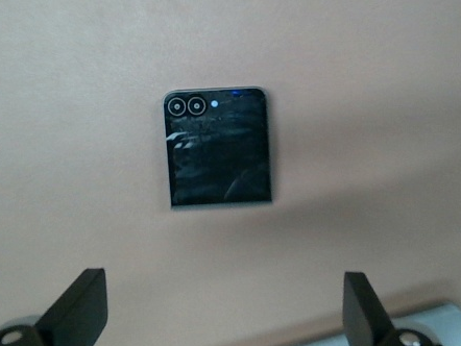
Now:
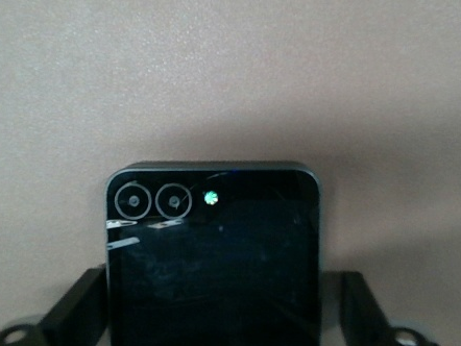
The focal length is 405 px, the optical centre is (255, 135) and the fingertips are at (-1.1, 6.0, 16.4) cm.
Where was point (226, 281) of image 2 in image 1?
[224, 144]
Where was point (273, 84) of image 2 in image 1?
[243, 47]
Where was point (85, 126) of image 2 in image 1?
[146, 73]
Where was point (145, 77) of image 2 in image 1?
[177, 46]
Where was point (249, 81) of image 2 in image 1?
[230, 46]
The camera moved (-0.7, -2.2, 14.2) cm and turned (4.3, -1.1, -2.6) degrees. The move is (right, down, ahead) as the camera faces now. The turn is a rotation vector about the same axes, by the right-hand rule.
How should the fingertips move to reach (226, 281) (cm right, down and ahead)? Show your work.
In image 1: (224, 144)
Lens distortion: small
With the camera's turn undone = (224, 144) rotated by (-4.3, 1.1, 2.6) degrees = (231, 173)
Parallax in y = 173 - 281 = -108 px
Pixels from centre = 173 - 135 = 38 px
Depth = (focal length * move down - pixels from centre * move ahead) / parallax = (405 * (-2.2) - 38 * 14.2) / (-108) = (-891 - 539.6) / (-108) = -1430.6 / (-108) = 13.2 cm
Right of the camera = (x - centre x) * depth / focal length = (226 - 255) * 13.2 / 405 = -0.9 cm
Down from the camera = (y - centre y) * depth / focal length = (281 - 135) * 13.2 / 405 = 4.8 cm
From the fingertips = (right, down, depth) - fingertips = (-0.9, 4.8, 13.2) - (-1.1, 6.0, 16.4) = (0.2, -1.2, -3.2) cm
Between the fingers? maybe
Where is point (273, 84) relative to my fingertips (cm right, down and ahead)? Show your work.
In image 1: (243, 47)
Lens distortion: small
With the camera's turn undone = (243, 47) rotated by (-4.3, 1.1, 2.6) degrees = (254, 78)
Parallax in x = 254 - 273 = -19 px
Pixels from centre = 254 - 255 = -1 px
Depth = (focal length * move right - pixels from centre * move ahead) / parallax = (405 * (-0.7) - (-1) * 14.2) / (-19) = (-283.5 - (-14.2)) / (-19) = -269.3 / (-19) = 14.2 cm
Right of the camera = (x - centre x) * depth / focal length = (273 - 255) * 14.2 / 405 = 0.6 cm
Down from the camera = (y - centre y) * depth / focal length = (84 - 135) * 14.2 / 405 = -1.8 cm
From the fingertips = (right, down, depth) - fingertips = (0.6, -1.8, 14.2) - (-1.1, 6.0, 16.4) = (1.7, -7.8, -2.2) cm
Between the fingers? no
